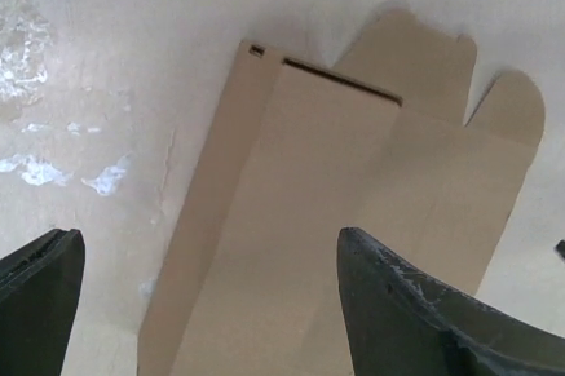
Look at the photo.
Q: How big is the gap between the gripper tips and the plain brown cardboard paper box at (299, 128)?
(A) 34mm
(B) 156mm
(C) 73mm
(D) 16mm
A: (C)
